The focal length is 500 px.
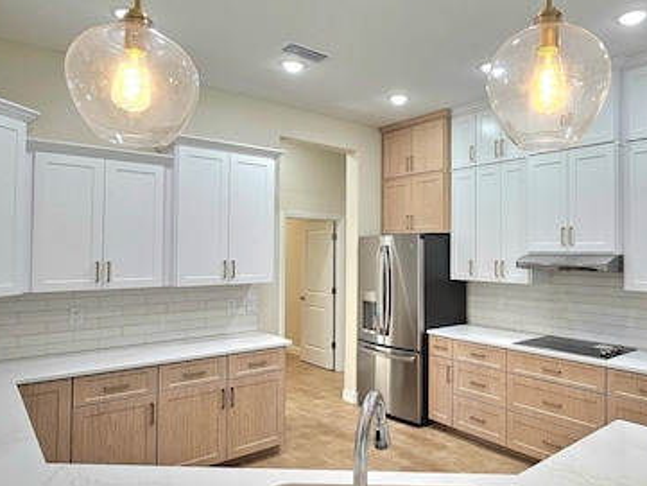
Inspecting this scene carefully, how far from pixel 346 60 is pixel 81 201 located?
1.95 metres

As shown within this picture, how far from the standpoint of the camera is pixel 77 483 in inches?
59.2

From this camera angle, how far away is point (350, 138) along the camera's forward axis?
5057 mm

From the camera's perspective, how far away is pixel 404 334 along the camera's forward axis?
443cm

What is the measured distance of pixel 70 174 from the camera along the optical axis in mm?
3455

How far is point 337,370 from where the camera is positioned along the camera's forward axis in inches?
261

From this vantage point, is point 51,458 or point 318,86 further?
point 318,86

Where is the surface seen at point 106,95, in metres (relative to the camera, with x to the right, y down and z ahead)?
(-0.50, -0.35, 1.30)

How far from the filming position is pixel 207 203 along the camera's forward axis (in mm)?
3863

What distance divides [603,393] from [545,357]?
465mm

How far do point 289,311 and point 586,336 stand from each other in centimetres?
483

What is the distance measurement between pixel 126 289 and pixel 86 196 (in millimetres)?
695

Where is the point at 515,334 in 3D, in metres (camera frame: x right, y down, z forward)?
(1.67, 0.80, 4.06)

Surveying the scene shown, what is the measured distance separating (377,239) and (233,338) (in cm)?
157

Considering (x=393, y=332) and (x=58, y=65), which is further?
(x=393, y=332)

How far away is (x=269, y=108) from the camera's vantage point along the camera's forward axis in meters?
4.56

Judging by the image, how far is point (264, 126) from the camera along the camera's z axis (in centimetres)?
453

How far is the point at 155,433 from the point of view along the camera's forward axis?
11.0 feet

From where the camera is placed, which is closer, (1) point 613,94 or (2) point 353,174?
(1) point 613,94

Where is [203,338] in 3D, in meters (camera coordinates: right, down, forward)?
(-0.90, 0.75, 4.14)

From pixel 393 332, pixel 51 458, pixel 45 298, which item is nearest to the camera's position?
pixel 51 458

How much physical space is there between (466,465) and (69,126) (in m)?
3.66

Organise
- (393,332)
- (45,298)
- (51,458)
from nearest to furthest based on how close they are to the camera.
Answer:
(51,458), (45,298), (393,332)
